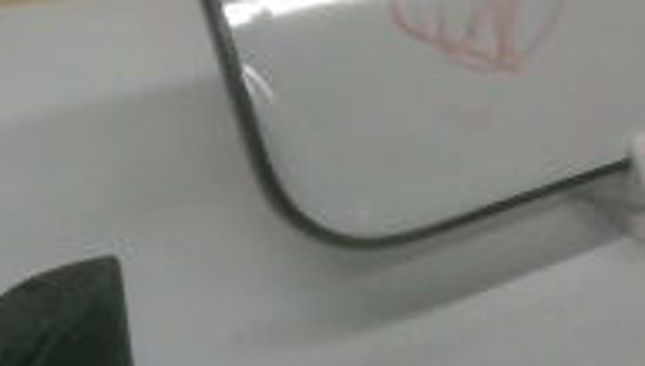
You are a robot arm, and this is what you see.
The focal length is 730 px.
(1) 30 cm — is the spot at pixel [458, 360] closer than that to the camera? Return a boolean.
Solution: true
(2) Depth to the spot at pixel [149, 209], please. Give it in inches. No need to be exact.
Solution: roughly 10 in
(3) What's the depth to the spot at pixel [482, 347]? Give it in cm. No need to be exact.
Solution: roughly 20 cm
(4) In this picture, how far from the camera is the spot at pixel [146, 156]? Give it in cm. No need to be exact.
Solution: roughly 28 cm
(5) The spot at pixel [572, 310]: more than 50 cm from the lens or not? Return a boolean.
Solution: false
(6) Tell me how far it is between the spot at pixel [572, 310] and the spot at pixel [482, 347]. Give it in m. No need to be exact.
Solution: roughly 0.03 m
